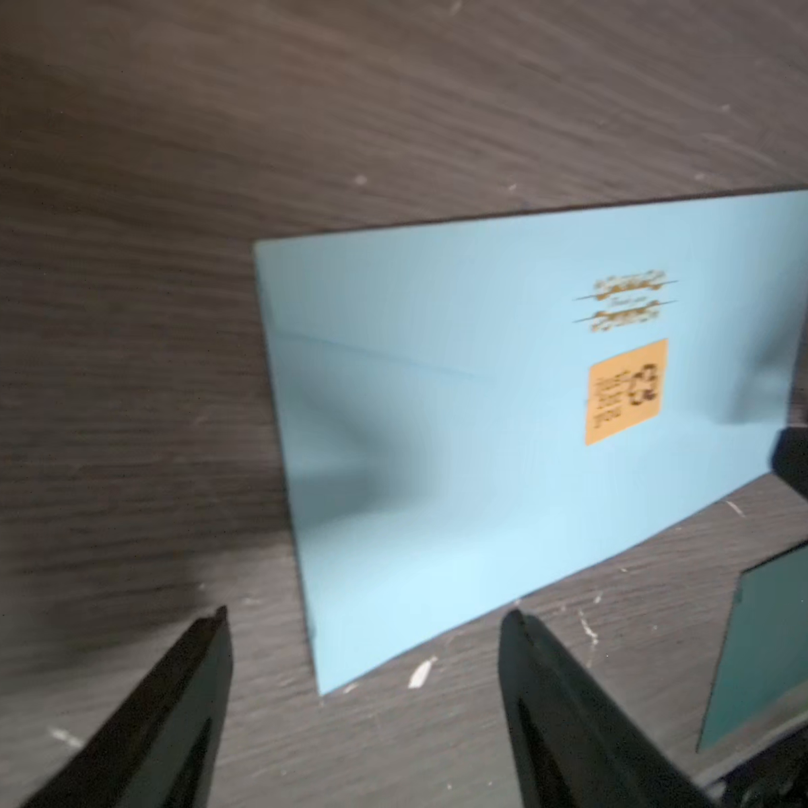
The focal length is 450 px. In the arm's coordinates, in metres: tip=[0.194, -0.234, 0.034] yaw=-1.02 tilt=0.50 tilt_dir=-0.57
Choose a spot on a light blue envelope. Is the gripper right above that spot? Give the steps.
Light blue envelope: at (442, 332)
Spot straight below the gripper: (316, 581)
Error right in the picture ≈ 0.034 m
Error up in the picture ≈ 0.058 m
Picture right, in the arm's axes = (cos(yaw), sin(yaw)) = (cos(-1.02), sin(-1.02)) = (0.523, -0.852)
Picture up, in the arm's axes = (-sin(yaw), cos(yaw)) = (0.852, 0.523)
Move = error right * picture right + error up * picture up = 0.034 * (0.523, -0.852) + 0.058 * (0.852, 0.523) = (0.067, 0.001) m
New position = tip + move = (0.194, -0.234) + (0.067, 0.001) = (0.261, -0.233) m
Distance to move = sqrt(0.067^2 + 0.001^2) = 0.067 m
Lined up (within 0.02 m)? 0.067 >= 0.02, so no
